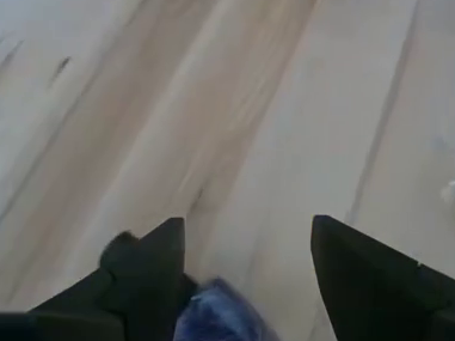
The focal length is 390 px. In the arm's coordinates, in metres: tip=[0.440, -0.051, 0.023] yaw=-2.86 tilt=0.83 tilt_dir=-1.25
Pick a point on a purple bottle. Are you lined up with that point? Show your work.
Purple bottle: at (222, 327)
Going straight down, the gripper lands at: (249, 261)
Gap right in the picture ≈ -0.010 m
Gap up in the picture ≈ -0.024 m
Picture right, in the arm's axes = (cos(yaw), sin(yaw)) = (cos(-2.86), sin(-2.86)) = (-0.961, -0.278)
Picture up, in the arm's axes = (-sin(yaw), cos(yaw)) = (0.278, -0.961)
Move = gap right × picture right + gap up × picture up = -0.010 × (-0.961, -0.278) + (-0.024) × (0.278, -0.961) = (0.003, 0.026) m
Target = tip + move = (0.440, -0.051) + (0.003, 0.026) = (0.443, -0.025) m
Length of the move = √(0.003² + 0.026²) = 0.026 m
Lined up (within 0.02 m)? 0.026 ≥ 0.02, so no
